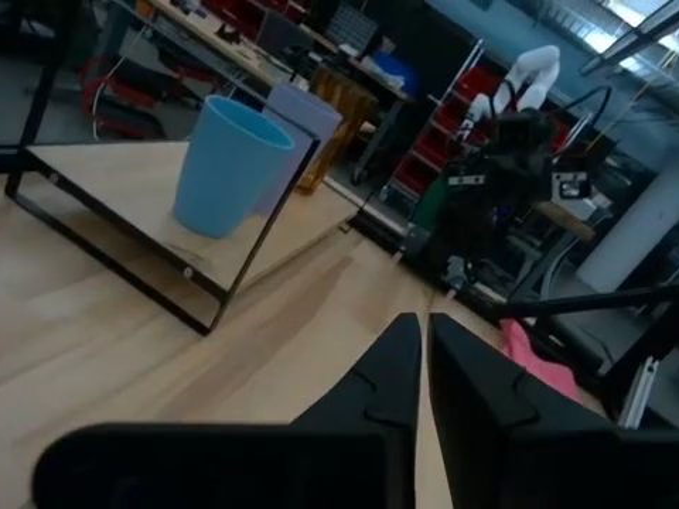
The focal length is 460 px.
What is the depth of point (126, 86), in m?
2.58
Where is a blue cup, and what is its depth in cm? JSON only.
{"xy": [239, 150], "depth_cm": 35.3}
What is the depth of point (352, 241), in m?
0.72
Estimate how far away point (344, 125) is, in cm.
59.7
